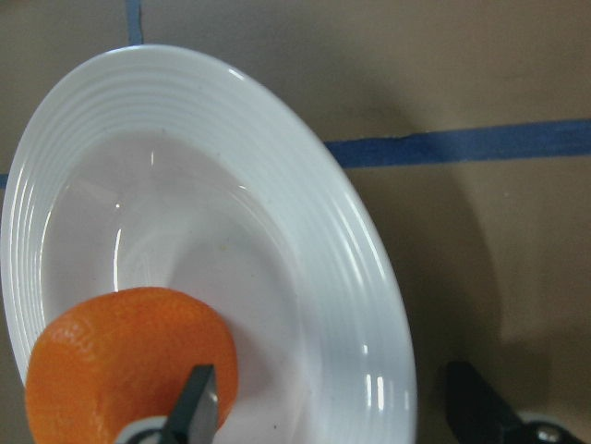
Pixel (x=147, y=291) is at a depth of 0.17 m.
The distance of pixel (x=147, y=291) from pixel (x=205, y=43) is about 0.11 m.
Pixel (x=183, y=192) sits 0.18 m from the camera.
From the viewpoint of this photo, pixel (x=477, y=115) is 0.13 m away.
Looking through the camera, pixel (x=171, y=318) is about 0.16 m away.
